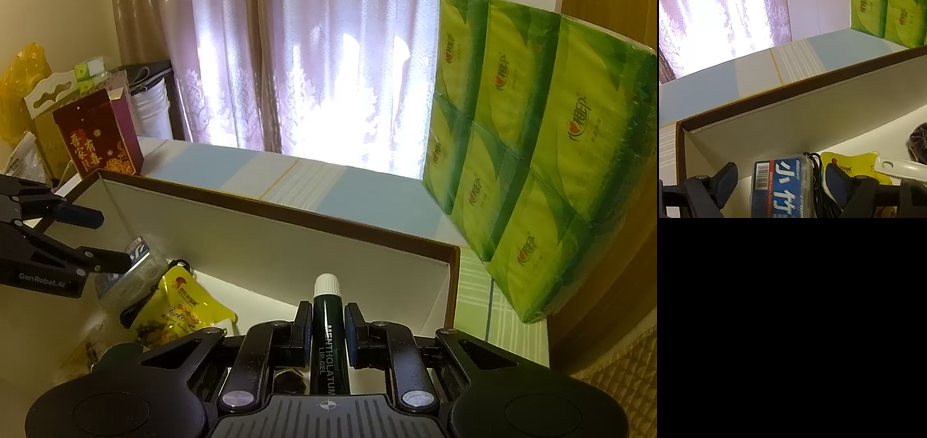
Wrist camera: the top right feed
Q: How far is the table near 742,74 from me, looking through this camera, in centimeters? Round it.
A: It's 37 centimeters away.
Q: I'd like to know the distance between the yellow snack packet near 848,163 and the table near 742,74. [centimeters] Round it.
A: approx 23 centimeters
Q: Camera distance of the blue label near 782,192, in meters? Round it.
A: Maybe 0.18 meters.
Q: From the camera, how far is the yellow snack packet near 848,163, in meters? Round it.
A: Depth: 0.23 meters.
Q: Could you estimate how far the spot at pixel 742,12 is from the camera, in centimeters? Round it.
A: 112 centimeters or so.
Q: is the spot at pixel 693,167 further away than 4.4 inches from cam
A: yep
